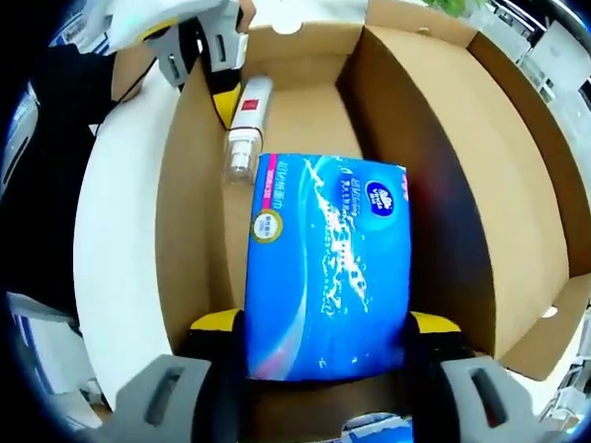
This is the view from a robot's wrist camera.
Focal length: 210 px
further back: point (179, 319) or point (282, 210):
point (282, 210)
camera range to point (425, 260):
5.2 in
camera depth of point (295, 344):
3.6 in
